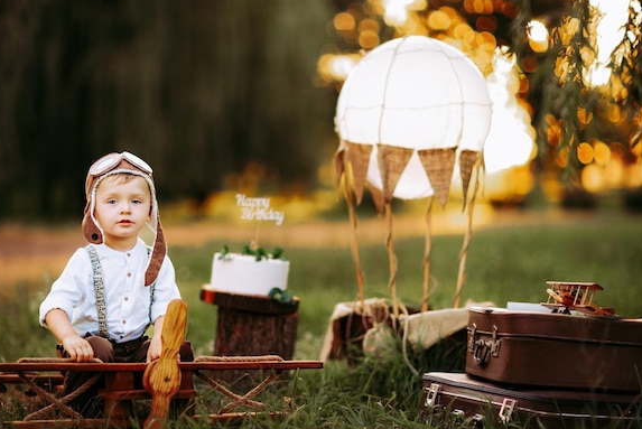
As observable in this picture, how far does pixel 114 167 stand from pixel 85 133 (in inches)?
358

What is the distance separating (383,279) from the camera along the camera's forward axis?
9.37 m

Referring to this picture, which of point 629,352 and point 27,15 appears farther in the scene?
point 27,15

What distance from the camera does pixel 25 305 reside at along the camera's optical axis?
21.6ft

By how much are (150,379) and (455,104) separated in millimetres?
2303

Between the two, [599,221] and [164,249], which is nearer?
[164,249]

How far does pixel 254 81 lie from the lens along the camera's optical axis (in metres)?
13.5

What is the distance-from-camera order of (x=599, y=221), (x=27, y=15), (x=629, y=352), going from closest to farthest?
(x=629, y=352) < (x=27, y=15) < (x=599, y=221)

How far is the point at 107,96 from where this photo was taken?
11876 millimetres

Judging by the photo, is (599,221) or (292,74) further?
(599,221)

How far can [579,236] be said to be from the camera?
1362cm

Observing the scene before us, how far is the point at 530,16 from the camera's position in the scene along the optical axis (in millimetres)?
5257

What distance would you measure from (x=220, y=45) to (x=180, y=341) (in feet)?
33.2

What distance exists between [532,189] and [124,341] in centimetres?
2718

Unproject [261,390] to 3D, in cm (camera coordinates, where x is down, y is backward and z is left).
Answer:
(71, -336, 24)

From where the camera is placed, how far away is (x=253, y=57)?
13358 mm

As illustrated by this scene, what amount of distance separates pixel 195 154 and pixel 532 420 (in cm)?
1010

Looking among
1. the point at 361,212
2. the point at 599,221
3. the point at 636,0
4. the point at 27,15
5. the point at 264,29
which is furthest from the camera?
the point at 361,212

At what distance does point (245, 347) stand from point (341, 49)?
788 inches

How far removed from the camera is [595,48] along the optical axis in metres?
4.38

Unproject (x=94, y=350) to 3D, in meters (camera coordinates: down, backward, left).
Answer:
(0.52, -3.23, 0.87)

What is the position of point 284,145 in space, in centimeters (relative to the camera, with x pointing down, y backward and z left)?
(-118, -1426, 63)

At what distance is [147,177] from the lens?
136 inches
